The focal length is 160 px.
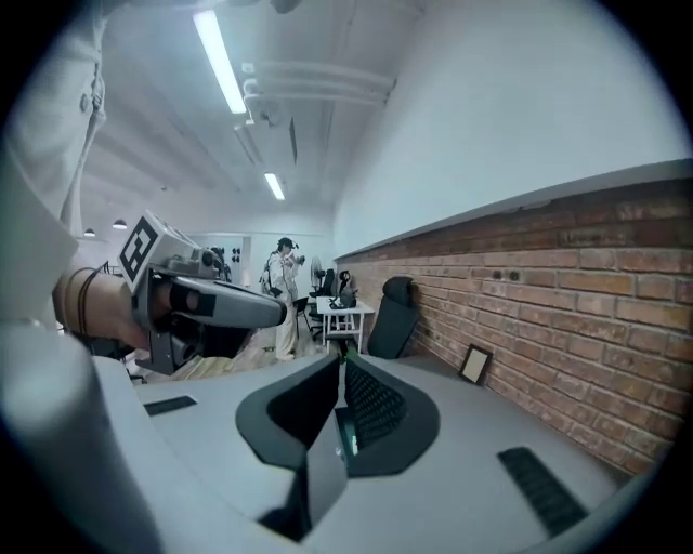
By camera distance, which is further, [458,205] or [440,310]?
[440,310]

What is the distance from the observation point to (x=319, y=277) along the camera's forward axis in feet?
13.94

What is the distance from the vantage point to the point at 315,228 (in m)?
4.80

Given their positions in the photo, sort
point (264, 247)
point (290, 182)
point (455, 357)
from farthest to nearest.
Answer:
1. point (264, 247)
2. point (290, 182)
3. point (455, 357)

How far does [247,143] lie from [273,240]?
308.5 cm

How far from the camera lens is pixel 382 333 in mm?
1156

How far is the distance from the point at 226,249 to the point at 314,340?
4.31 metres

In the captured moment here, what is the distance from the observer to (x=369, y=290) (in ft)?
6.66

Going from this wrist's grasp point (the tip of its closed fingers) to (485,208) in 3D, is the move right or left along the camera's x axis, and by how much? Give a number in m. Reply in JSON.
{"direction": "right", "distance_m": 0.495}

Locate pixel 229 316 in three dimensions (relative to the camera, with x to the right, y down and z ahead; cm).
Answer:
(-9.9, 3.7, 11.4)

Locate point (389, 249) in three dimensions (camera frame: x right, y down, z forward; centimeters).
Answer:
(39.1, -21.0, 152.7)

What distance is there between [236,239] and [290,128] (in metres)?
4.14

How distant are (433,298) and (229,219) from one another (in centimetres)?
562.2

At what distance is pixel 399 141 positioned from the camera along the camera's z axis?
3.314 feet

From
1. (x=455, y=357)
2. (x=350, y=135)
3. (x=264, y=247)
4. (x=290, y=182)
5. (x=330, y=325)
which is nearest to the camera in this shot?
(x=455, y=357)

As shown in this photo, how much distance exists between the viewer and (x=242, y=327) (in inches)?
4.70

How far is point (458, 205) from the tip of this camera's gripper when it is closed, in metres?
0.71

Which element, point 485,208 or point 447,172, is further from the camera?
point 447,172

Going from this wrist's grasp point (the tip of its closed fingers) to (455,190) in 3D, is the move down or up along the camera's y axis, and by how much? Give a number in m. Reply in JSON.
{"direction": "up", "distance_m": 0.388}

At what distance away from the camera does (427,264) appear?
3.196 ft

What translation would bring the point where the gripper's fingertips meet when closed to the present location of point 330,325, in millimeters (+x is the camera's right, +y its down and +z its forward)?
(-196, 565, 1691)

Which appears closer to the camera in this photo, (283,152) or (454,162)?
(454,162)

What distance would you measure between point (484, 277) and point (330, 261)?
454.1cm

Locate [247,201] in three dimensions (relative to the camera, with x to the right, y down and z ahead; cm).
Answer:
(-310.3, -213.3, 429.9)

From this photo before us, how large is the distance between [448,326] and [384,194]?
110.9cm

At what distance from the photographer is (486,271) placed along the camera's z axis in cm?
56.2

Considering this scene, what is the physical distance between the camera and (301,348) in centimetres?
229.9
